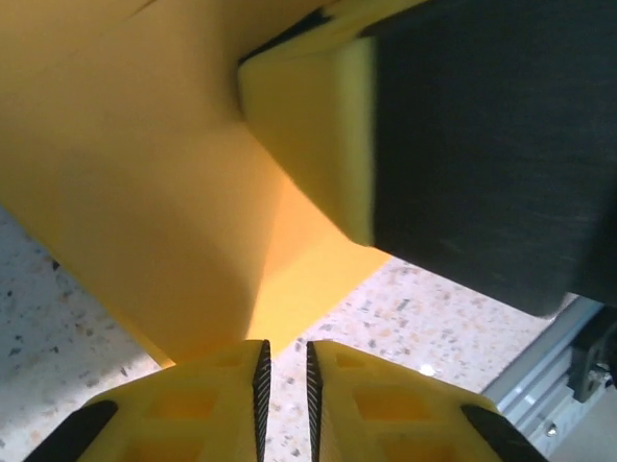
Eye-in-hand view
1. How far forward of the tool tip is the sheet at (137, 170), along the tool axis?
8 mm.
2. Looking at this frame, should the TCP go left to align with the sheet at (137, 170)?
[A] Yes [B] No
A
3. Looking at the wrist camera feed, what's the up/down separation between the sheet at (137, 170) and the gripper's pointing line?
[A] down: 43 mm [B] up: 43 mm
B
